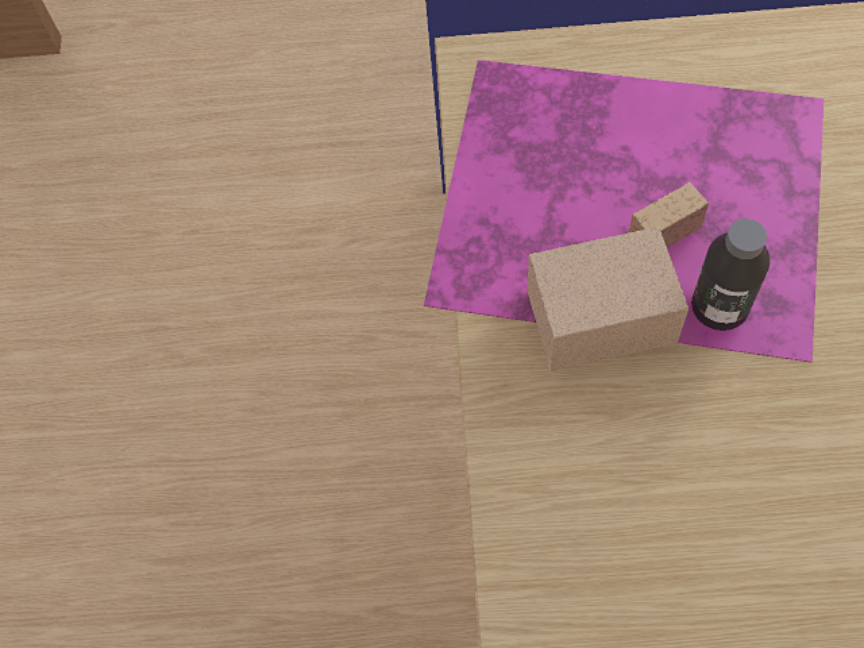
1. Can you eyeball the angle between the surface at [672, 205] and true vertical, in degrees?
90
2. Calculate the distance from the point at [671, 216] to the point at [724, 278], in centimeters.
10
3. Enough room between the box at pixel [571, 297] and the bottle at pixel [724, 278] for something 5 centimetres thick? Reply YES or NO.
NO
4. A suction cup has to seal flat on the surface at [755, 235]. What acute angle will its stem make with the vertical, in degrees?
0
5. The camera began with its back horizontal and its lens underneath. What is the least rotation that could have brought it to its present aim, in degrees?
27
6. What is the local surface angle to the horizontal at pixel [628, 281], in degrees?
0
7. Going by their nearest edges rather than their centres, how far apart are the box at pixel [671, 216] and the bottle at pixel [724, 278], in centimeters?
5
